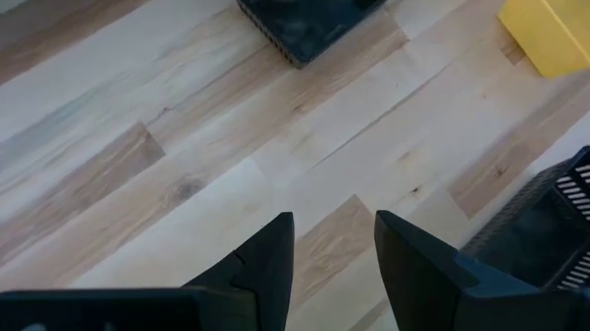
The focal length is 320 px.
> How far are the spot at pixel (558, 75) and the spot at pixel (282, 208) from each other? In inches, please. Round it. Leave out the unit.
12
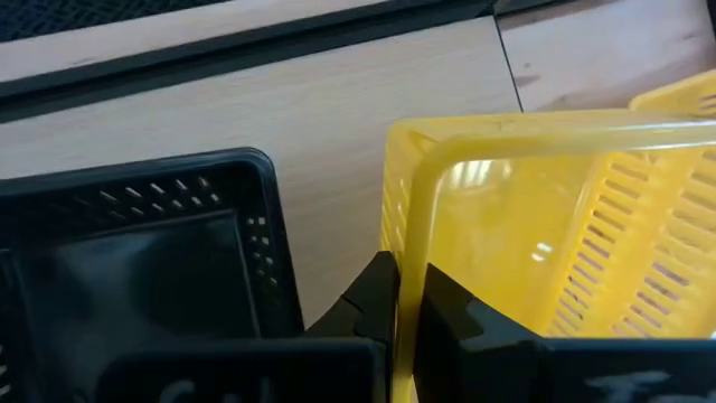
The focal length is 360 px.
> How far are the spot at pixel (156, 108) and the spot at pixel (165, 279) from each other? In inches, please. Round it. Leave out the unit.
3
